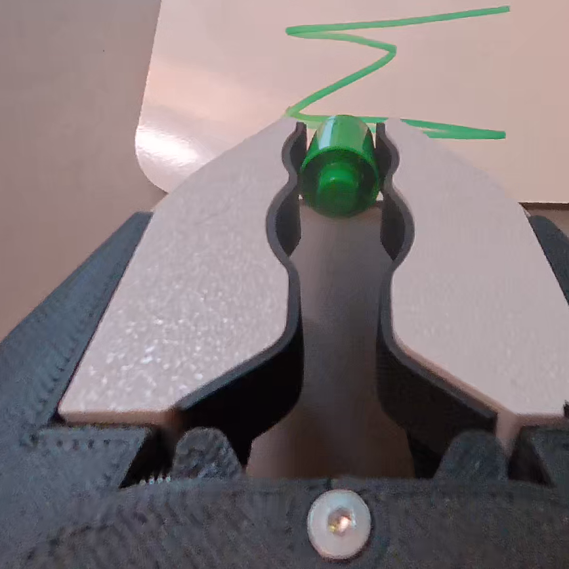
From the lens, the spot at (418, 144) is about 10.9 cm away.
With the spot at (235, 370) set to zero depth, the spot at (261, 223) sits at 2.0 cm.
Depth comparison of the spot at (508, 227) and the spot at (102, 221): the farther is the spot at (102, 221).
From the viewpoint of this photo, the spot at (133, 467) is 6.7 cm away.
